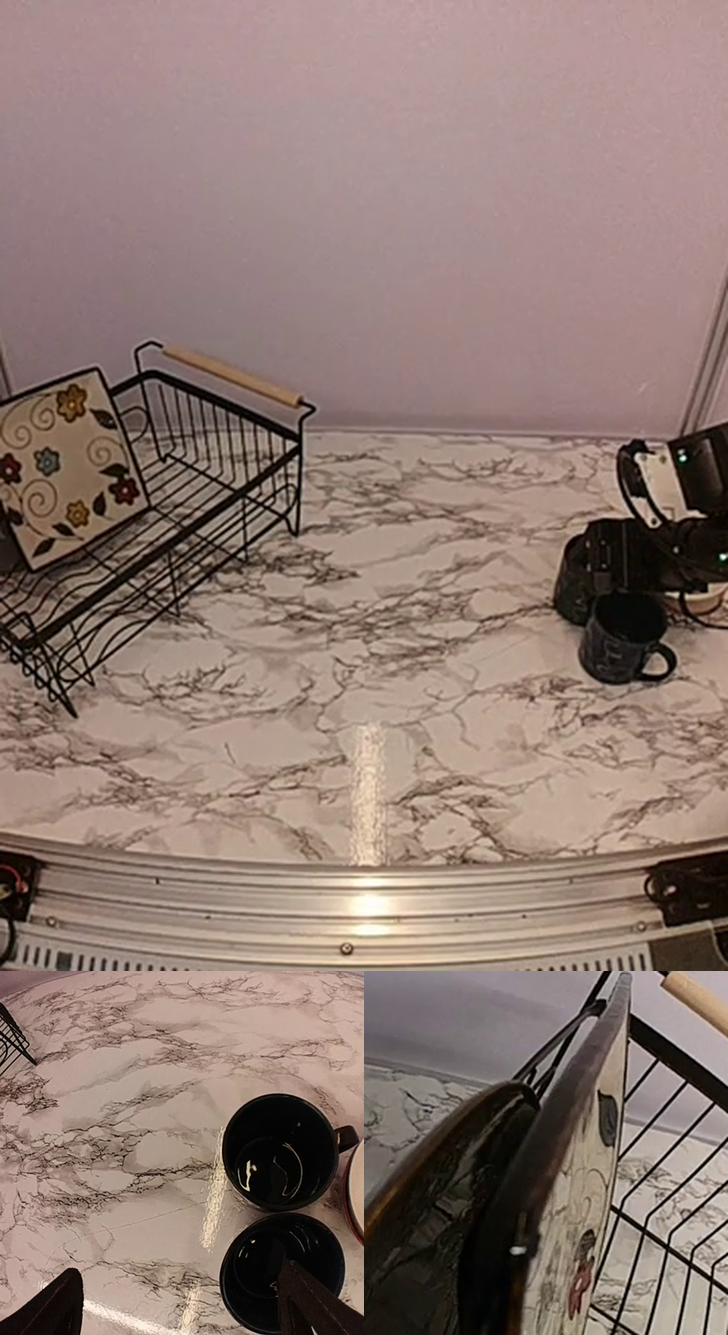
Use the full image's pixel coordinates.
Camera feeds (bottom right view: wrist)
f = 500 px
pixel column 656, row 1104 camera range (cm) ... 55.3
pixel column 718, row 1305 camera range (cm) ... 42.8
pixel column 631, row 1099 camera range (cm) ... 53.8
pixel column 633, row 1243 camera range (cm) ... 42.2
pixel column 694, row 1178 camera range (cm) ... 54.2
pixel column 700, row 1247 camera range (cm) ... 46.9
